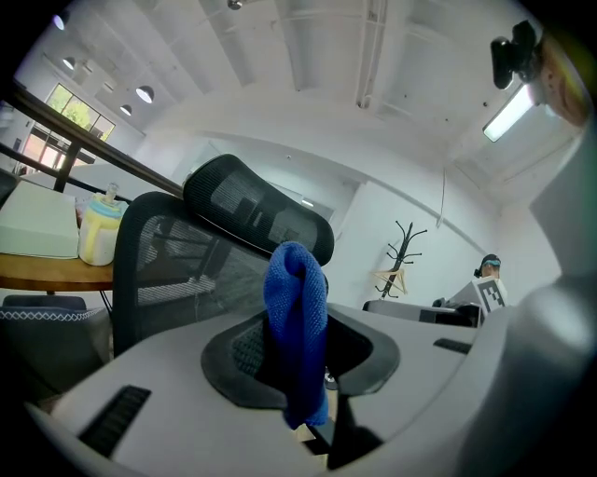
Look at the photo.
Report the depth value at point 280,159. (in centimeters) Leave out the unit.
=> 350.1
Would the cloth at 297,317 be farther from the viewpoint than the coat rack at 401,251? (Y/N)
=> N
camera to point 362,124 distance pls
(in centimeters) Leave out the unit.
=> 162.0
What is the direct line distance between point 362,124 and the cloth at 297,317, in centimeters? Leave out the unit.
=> 247.4
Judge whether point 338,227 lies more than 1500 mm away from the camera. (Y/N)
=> Y
